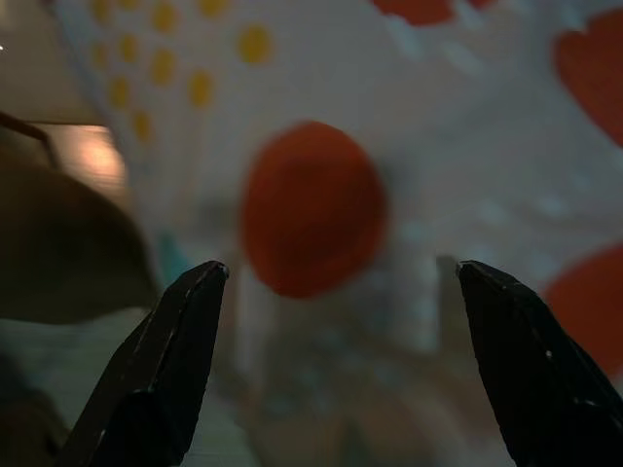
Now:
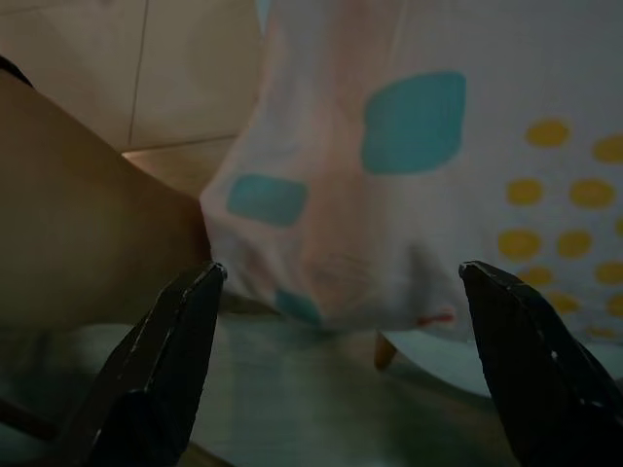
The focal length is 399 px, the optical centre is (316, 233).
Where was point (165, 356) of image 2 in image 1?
on the gripper
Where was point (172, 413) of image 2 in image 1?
on the gripper
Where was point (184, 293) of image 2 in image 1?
on the gripper
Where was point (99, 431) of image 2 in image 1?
on the gripper
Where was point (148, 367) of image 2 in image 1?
on the gripper
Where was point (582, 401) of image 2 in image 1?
on the gripper
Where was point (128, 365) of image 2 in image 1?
on the gripper
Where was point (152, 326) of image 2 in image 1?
on the gripper
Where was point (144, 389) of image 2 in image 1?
on the gripper
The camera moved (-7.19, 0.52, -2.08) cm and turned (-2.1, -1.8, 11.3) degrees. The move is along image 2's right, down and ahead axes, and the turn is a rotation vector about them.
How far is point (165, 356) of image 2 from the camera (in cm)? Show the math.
In image 1: it moves with the camera, so can't triangulate
Estimated depth ≈ 7.1 cm
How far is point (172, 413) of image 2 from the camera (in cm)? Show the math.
In image 1: it moves with the camera, so can't triangulate
Estimated depth ≈ 7.3 cm
